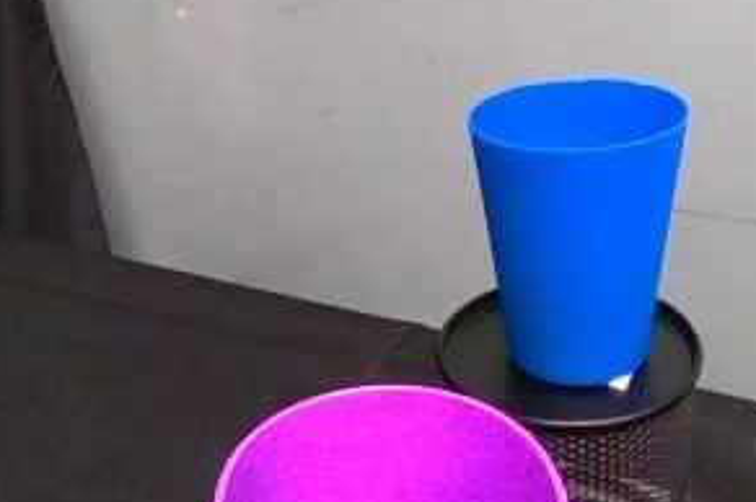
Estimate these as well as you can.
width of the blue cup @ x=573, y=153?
Maybe 0.050 metres.
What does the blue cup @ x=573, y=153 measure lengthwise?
close to 0.096 metres
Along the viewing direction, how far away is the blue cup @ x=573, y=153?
I'd estimate 0.273 metres.
